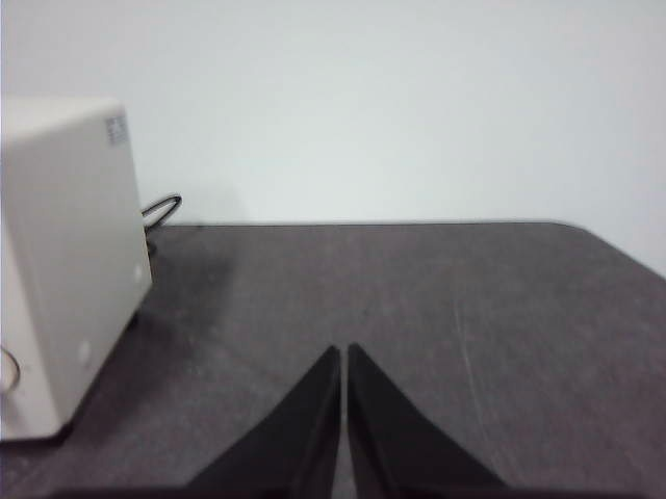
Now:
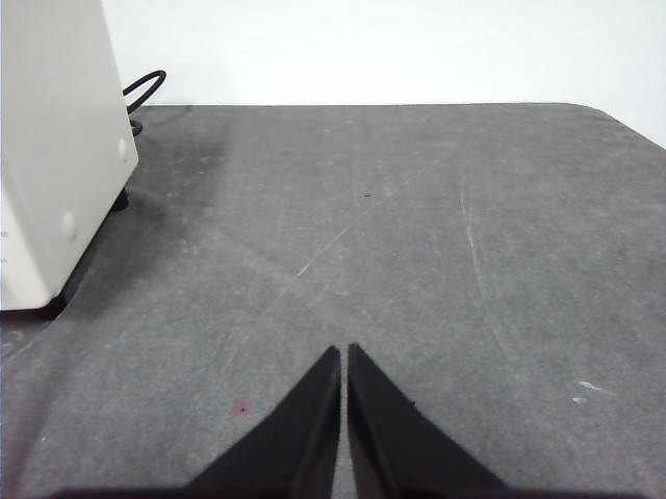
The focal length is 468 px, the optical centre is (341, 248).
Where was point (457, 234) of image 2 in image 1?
[452, 353]
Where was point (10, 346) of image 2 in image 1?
[15, 474]
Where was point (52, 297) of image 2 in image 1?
[62, 425]
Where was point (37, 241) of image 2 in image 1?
[56, 372]
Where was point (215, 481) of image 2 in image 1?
on the gripper
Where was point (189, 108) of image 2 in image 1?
[201, 228]
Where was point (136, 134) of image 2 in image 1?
[151, 254]
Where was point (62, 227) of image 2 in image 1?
[79, 355]
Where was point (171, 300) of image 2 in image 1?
[174, 426]
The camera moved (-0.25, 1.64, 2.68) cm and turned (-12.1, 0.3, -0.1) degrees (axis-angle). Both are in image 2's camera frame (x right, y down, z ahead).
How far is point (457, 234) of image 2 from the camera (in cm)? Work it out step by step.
Match in image 1: (452, 353)
Lens distortion: small
With the camera's turn undone = (452, 353) rotated by (12.1, -0.3, 0.1) degrees = (447, 253)
Disparity in y = 253 - 234 = 19 px
Pixels from centre = 253 - 248 = 5 px
Depth = (focal length * move down - pixels from centre * move ahead) / disparity = (468 * 1.64 - 5 * 2.68) / 19 = (767.52 - 13.4) / 19 = 754.12 / 19 = 39.7 cm
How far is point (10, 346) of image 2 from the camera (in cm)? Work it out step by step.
Match in image 1: (15, 474)
Lens distortion: small
With the camera's turn undone = (15, 474) rotated by (12.1, -0.3, 0.1) degrees = (35, 362)
Disparity in x = 35 - 10 = 25 px
Pixels from centre = 35 - 341 = -306 px
Depth = (focal length * move right - pixels from centre * move ahead) / disparity = (468 * (-0.25) - (-306) * 2.68) / 25 = (-117 - (-820.08)) / 25 = 703.08 / 25 = 28.1 cm
